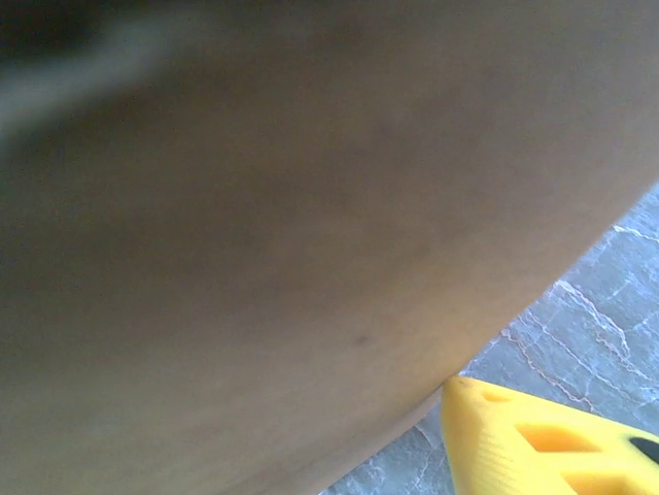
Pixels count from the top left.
**Question:** Camera-to-surface at (542, 337) range? Tell me briefly.
**Answer:** 15 centimeters, roughly.

**Question:** I want to know how far the surface at (542, 337) is from the surface at (473, 461). Tell me briefly.
**Answer:** I'd say 10 centimeters.

**Question:** what depth is the surface at (568, 382) at
Tell me briefly.
**Answer:** The depth is 15 centimeters.

**Question:** How far would I have to move to get from the surface at (435, 421) to the surface at (462, 481) in a straight line? Tell me briefly.
**Answer:** Roughly 7 centimeters in a straight line.

**Question:** I'd like the distance from the camera to the surface at (473, 461). Tell me briefly.
**Answer:** It's roughly 7 centimeters from the lens.

**Question:** Tell me how far into the scene the surface at (462, 481) sits, measured from the camera. Tell me briefly.
**Answer:** The camera is 8 centimeters from the surface at (462, 481).

**Question:** Distance between the surface at (509, 407) and the surface at (568, 382) please
Tell me briefly.
**Answer:** Somewhere around 9 centimeters.

